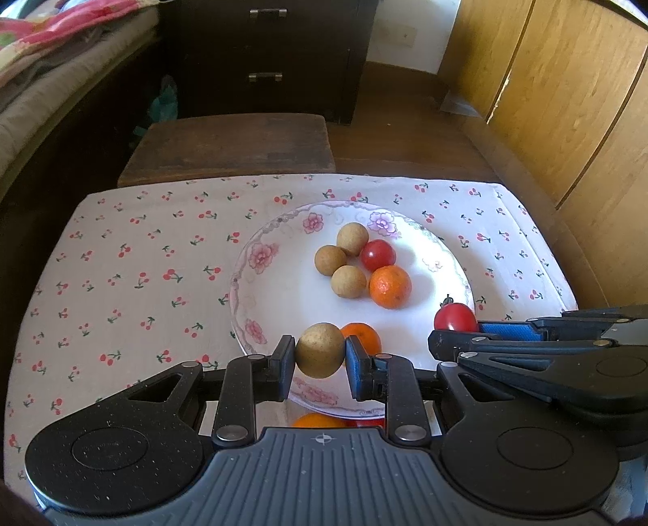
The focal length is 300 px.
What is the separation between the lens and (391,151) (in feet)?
2.717

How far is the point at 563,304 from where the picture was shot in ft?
0.846

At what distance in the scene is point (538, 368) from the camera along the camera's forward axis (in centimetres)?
7.5

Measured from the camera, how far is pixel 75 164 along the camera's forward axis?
310 mm

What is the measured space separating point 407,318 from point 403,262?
0.174 feet

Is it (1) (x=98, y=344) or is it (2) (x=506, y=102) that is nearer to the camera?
(1) (x=98, y=344)

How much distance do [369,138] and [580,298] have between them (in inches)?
29.61

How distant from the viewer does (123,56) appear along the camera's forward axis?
0.395 m

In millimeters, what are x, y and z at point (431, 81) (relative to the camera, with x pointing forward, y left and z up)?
(1075, -478, 844)

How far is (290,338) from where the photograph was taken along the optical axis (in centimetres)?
14.2

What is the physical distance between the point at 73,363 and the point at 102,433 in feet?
0.650

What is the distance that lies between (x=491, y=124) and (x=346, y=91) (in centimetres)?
50.1

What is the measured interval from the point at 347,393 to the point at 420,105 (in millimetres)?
1237

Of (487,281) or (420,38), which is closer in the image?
(487,281)

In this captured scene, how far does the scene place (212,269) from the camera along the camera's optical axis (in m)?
0.251

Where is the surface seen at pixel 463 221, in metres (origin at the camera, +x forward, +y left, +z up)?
(0.317, -0.160, 0.059)

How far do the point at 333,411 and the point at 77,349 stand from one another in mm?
209

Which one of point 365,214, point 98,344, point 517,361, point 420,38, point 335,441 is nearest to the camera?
point 335,441

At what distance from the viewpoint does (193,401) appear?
0.079 m

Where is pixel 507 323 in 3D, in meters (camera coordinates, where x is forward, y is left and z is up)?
(0.154, -0.109, -0.029)

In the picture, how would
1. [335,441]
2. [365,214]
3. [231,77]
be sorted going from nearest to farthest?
[335,441]
[365,214]
[231,77]

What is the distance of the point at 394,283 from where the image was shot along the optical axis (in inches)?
8.68
